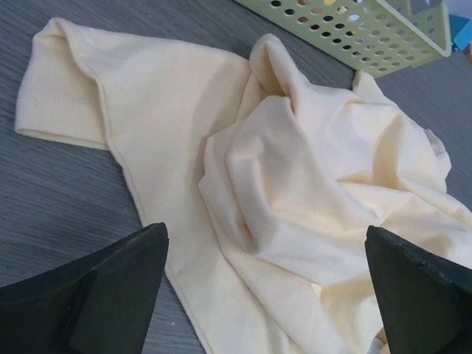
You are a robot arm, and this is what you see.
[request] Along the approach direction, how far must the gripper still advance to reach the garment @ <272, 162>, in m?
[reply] around 0.060 meters
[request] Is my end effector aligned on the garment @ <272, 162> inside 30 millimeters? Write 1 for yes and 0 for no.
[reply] 1
